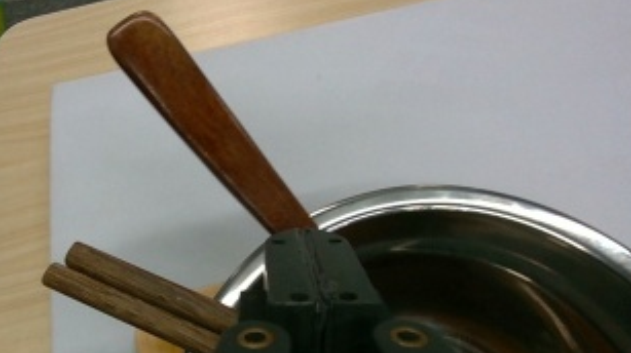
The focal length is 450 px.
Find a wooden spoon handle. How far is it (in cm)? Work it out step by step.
Position in the image: (153, 58)
Edge pixels: (122, 21), (296, 226)
Size in the image = sqrt((296 - 122)^2 + (226 - 21)^2) = 269 px
Physical size: about 6.8 cm
Depth = focal length * physical size / size in the image = 450 * 6.8 / 269 = 11.4 cm
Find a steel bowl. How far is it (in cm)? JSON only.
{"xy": [566, 319], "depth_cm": 12.6}
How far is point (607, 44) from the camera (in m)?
0.207
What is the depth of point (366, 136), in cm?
19.7
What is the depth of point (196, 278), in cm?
17.5
